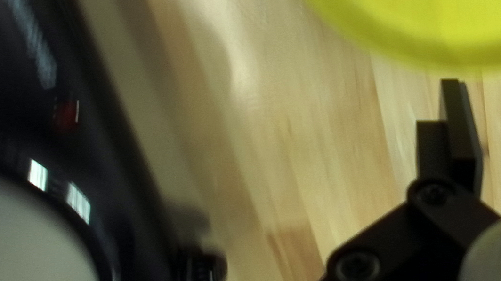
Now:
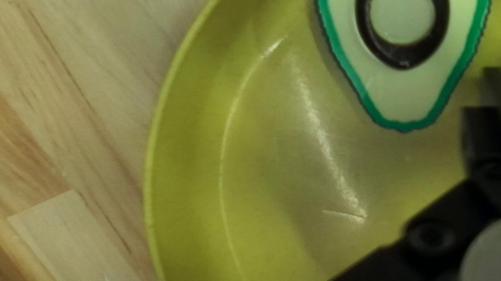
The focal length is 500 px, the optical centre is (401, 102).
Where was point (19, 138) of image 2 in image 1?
out of view
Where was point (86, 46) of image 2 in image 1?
out of view
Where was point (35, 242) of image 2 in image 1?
out of view
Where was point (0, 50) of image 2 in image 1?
out of view
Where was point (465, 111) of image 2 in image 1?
on the gripper
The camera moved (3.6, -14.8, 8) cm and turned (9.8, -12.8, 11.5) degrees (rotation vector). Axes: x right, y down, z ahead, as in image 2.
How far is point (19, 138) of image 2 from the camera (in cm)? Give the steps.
Match in image 1: out of view, so can't triangulate
Depth by eye ≈ 19.0 cm
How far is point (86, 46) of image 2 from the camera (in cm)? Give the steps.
Match in image 1: out of view, so can't triangulate
Depth by eye ≈ 17.6 cm
